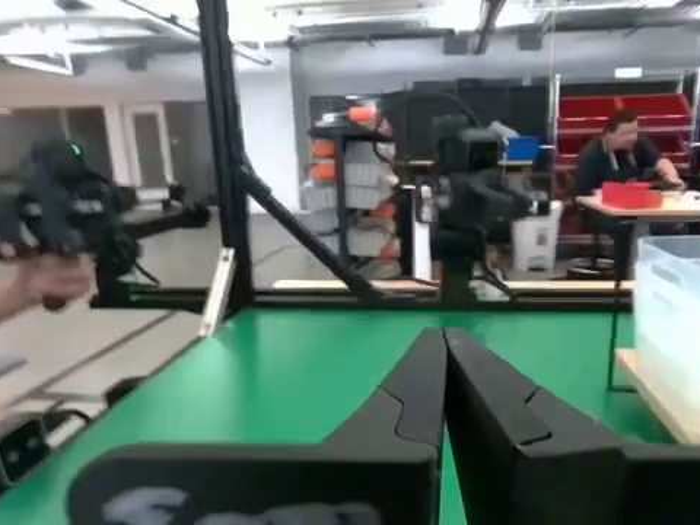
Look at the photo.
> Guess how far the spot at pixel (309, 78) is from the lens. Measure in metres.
4.349 m
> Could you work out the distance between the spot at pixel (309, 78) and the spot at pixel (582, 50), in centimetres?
244.1 cm
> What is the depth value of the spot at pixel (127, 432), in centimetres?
46.9 cm
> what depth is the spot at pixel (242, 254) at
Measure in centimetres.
80.9 cm
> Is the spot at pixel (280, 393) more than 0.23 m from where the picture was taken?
yes
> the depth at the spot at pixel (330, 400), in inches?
19.8 in
